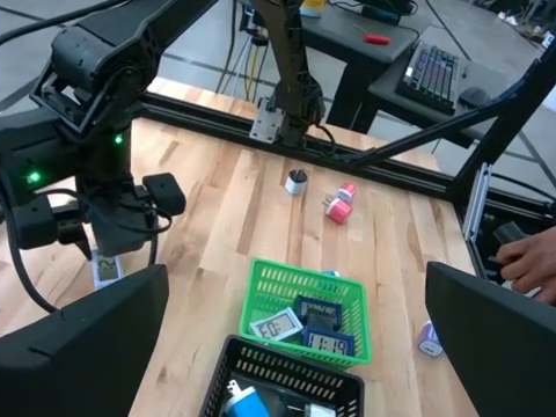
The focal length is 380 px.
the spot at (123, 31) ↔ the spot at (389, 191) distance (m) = 0.6
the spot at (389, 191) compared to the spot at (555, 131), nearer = spot at (389, 191)
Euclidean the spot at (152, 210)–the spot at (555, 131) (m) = 4.0
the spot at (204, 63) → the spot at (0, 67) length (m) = 1.3
